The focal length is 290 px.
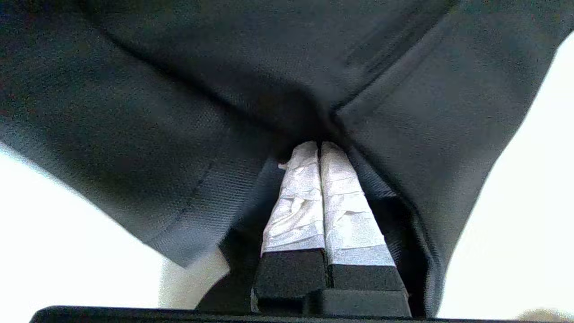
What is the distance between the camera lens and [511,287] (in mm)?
256

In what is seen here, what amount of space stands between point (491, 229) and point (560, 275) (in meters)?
0.116

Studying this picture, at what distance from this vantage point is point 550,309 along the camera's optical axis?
0.909 feet

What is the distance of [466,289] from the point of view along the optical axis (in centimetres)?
23.3

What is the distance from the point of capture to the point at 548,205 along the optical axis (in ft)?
0.959

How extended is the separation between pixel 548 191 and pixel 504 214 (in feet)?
0.259

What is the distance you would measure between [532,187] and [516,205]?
0.033 m

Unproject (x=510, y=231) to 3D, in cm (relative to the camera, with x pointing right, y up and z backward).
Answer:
(20.2, -6.0, -26.3)

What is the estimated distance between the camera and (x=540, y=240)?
0.921ft

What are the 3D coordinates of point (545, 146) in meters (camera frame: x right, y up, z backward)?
(0.266, 0.020, -0.299)

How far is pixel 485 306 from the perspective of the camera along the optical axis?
24.2cm

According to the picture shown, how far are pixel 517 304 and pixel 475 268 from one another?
0.065 metres

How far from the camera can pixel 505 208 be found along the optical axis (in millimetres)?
262

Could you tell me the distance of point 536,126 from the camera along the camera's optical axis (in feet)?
0.965

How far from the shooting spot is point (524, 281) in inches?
10.41

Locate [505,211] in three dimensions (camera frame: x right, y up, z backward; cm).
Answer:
(19.7, -4.2, -26.2)

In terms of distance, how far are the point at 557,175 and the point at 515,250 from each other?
0.110 meters

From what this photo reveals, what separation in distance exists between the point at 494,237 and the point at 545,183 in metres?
0.102
